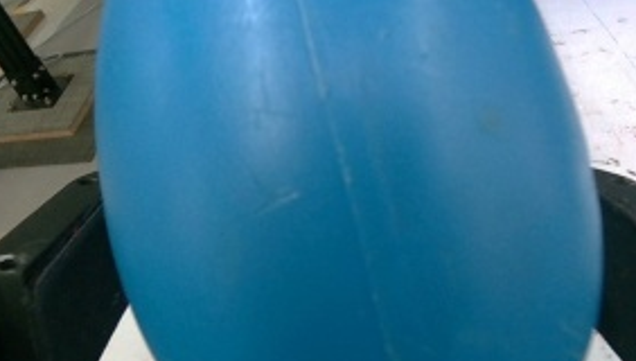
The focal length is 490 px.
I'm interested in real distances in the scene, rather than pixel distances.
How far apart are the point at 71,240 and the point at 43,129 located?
62.49 inches

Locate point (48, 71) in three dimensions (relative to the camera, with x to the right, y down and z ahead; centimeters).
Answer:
(-88.1, -35.7, 155.3)

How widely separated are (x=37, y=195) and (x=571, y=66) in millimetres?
1355

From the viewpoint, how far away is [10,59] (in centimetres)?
143.5

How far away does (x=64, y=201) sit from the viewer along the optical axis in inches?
3.20

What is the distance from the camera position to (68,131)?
1.42 m

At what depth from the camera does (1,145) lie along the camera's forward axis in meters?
1.47

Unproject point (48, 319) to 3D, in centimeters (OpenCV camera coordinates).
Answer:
(-3.5, 1.8, 6.4)

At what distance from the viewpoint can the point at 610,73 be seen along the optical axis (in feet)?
0.91

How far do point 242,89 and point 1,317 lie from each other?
4.6 centimetres

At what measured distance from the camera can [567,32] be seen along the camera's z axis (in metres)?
0.31

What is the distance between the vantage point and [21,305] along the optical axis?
0.06m

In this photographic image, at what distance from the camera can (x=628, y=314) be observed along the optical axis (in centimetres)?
7.7

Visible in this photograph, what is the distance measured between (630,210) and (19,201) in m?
1.48

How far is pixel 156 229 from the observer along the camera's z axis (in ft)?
0.16

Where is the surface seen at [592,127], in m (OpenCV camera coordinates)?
(0.139, -0.027, 0.252)

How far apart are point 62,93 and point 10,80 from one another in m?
0.15

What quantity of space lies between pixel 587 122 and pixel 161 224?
259mm
